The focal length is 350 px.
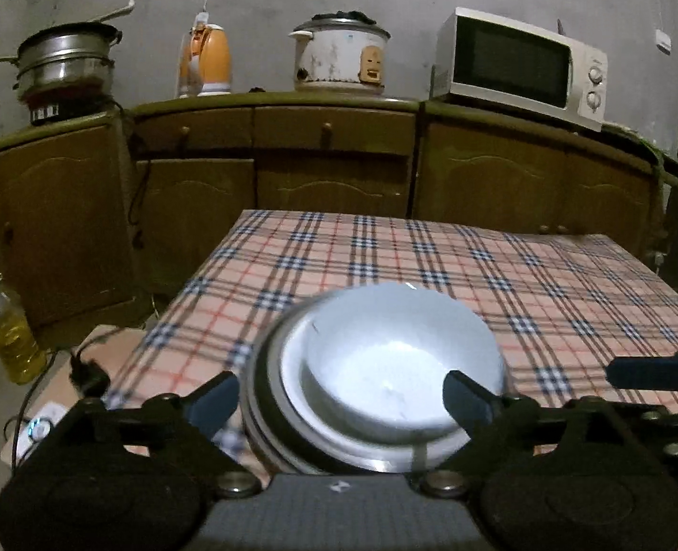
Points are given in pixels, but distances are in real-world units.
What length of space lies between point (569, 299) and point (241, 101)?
0.797m

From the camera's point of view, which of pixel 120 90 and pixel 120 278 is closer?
pixel 120 278

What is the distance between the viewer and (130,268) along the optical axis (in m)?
0.957

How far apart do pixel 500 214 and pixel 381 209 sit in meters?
0.302

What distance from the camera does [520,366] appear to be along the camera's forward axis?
1.056 ft

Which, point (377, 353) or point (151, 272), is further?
point (151, 272)

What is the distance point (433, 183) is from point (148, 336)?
2.301ft

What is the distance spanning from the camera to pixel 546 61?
2.243 ft

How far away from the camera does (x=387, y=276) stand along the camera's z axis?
47.7cm

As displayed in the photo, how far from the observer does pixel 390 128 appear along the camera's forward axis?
742 millimetres

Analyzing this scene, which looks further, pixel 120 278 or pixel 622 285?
pixel 120 278

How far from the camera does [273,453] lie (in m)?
0.199

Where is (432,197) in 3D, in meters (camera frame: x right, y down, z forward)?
(0.223, -0.189, 0.820)

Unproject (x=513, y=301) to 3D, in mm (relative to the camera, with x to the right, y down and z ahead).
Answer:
(235, 33, 437)

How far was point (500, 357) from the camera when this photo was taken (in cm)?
21.1

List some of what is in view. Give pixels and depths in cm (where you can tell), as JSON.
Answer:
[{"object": "white bowl", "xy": [391, 360], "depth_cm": 26.1}, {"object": "steel dish", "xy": [258, 398], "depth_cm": 23.3}, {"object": "plaid table", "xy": [391, 256], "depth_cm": 53.4}, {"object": "oil bottle", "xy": [11, 332]}, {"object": "steel pot", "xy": [66, 66]}, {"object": "rice cooker", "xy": [341, 56], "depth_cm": 81.5}]

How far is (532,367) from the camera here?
1.052 feet

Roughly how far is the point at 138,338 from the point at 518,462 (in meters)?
0.578
